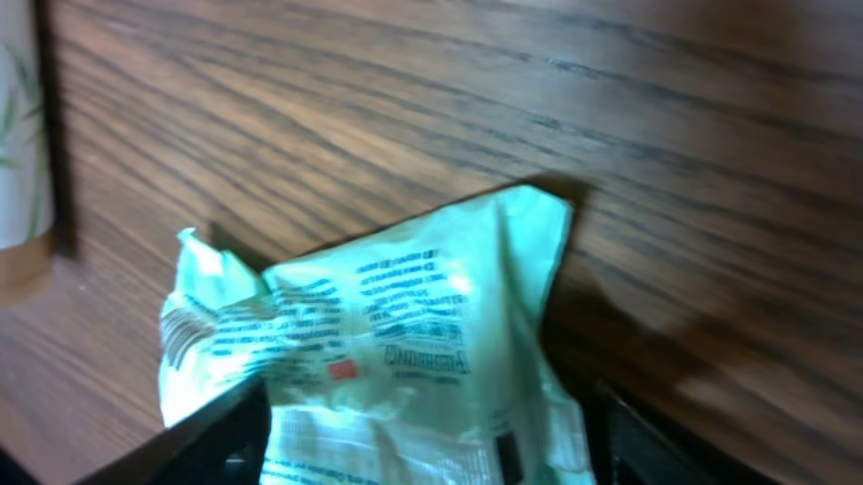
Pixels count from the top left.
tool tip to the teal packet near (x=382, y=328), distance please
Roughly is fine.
About 2 centimetres.
